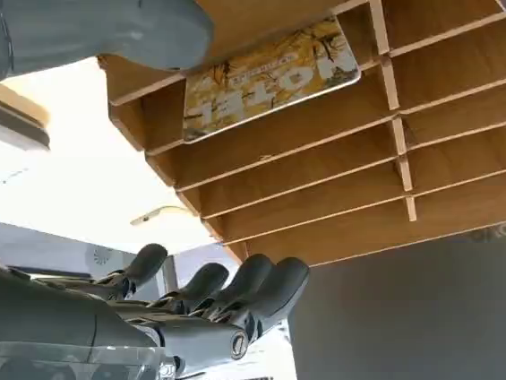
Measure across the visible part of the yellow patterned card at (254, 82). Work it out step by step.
Physical size: about 5.4 cm
Edge pixels: (183, 109), (350, 46)
Size in the image = sqrt((350 - 183)^2 + (109 - 46)^2) = 178 px
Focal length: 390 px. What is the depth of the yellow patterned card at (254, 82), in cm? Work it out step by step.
Depth = focal length * physical size / size in the image = 390 * 5.4 / 178 = 11.8 cm
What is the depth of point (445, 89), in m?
0.148
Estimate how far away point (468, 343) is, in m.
0.258
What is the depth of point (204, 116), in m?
0.122
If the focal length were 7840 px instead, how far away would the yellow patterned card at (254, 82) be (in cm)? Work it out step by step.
Depth = focal length * physical size / size in the image = 7840 * 5.4 / 178 = 237.8 cm
